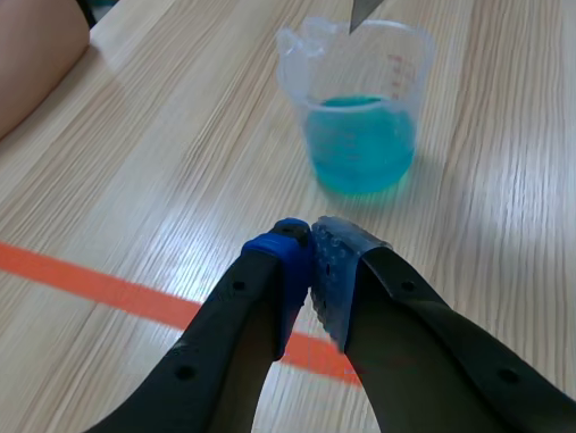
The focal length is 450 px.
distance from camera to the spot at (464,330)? approximately 68 millimetres
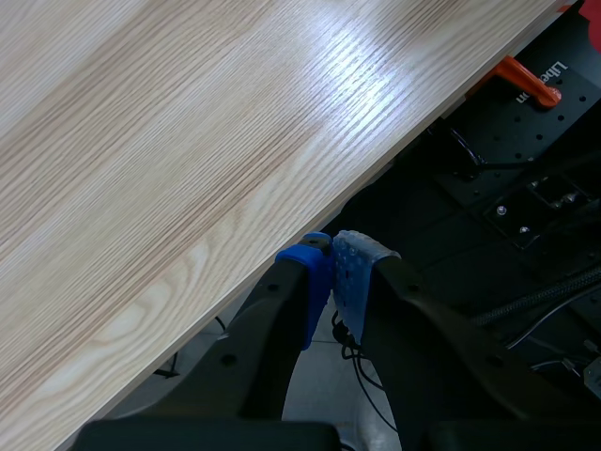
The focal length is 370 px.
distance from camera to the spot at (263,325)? approximately 75 millimetres
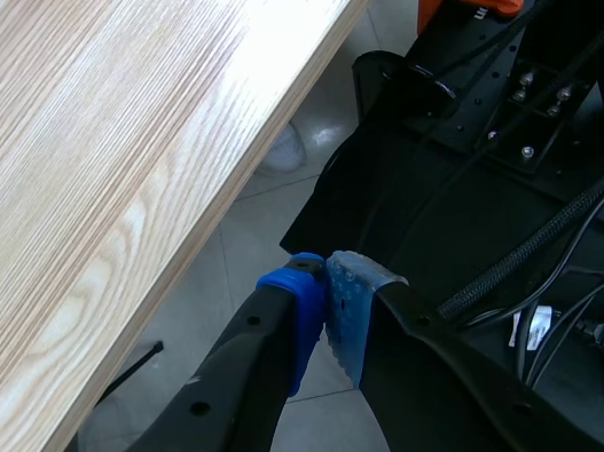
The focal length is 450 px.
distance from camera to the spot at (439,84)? approximately 409 millimetres
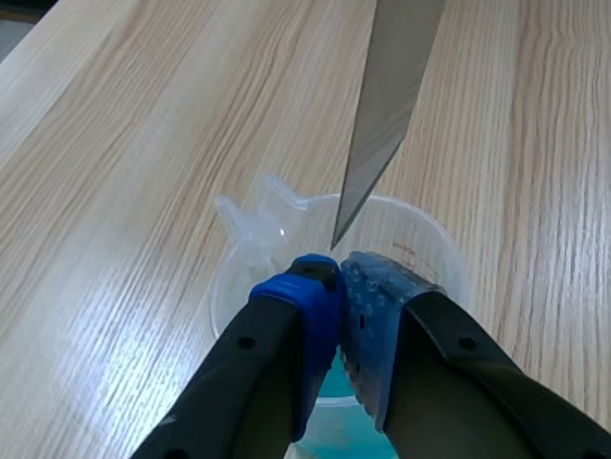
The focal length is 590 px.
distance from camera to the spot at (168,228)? approximately 357 millimetres
